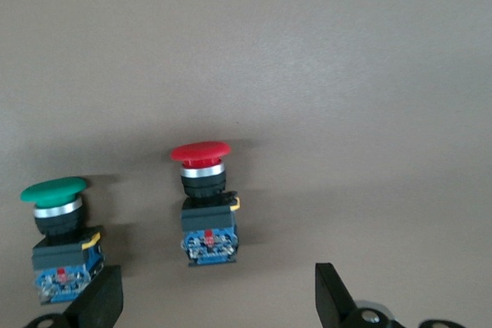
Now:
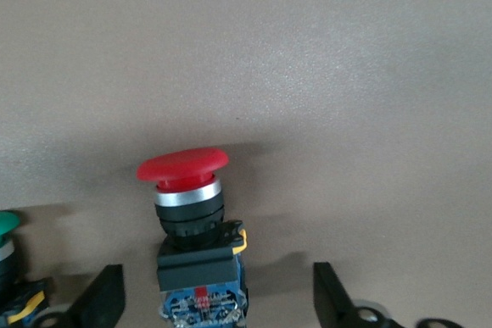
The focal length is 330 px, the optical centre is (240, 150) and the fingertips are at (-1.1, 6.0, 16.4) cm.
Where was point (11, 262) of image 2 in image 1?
[80, 211]
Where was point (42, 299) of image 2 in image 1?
[99, 238]
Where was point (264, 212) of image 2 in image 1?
[252, 186]
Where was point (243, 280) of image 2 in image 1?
[236, 230]
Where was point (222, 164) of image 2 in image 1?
[227, 152]
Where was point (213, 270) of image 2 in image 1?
[217, 220]
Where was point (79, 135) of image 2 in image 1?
[127, 127]
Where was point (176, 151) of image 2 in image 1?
[195, 142]
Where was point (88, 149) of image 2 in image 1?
[133, 138]
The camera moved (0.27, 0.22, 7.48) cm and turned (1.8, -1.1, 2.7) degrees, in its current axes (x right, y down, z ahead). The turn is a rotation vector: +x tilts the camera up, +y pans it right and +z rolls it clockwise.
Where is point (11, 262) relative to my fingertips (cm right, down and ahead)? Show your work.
Match in image 1: (80, 211)
Lens distortion: small
Without the rotation = (80, 211) rotated by (-1.8, 1.1, -2.7) degrees = (90, 229)
Shift in x = 90 − 11 = 79 px
Pixels from centre = 90 − 240 = -150 px
Depth = (focal length × move right − pixels from centre × move ahead) / shift = (330 × 0.27 − (-150) × 7.48) / 79 = (89.1 − (-1122)) / 79 = 1211.1 / 79 = 15.3 cm
Right of the camera ≈ -10.8 cm
Down from the camera ≈ 5.3 cm
Offset = (right, down, depth) − fingertips = (-10.8, 5.3, 15.3) − (-1.1, 6.0, 16.4) = (-9.7, -0.7, -1.1) cm
Between the fingers? no
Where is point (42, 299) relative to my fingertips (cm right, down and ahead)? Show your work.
Match in image 1: (99, 238)
Lens distortion: small
Without the rotation = (99, 238) rotated by (-1.8, 1.1, -2.7) degrees = (110, 255)
Shift in x = 110 − 42 = 68 px
Pixels from centre = 110 − 240 = -130 px
Depth = (focal length × move right − pixels from centre × move ahead) / shift = (330 × 0.27 − (-130) × 7.48) / 68 = (89.1 − (-972.4)) / 68 = 1061.5 / 68 = 15.6 cm
Right of the camera ≈ -9.5 cm
Down from the camera ≈ 7.2 cm
Offset = (right, down, depth) − fingertips = (-9.5, 7.2, 15.6) − (-1.1, 6.0, 16.4) = (-8.4, 1.2, -0.8) cm
Between the fingers? no
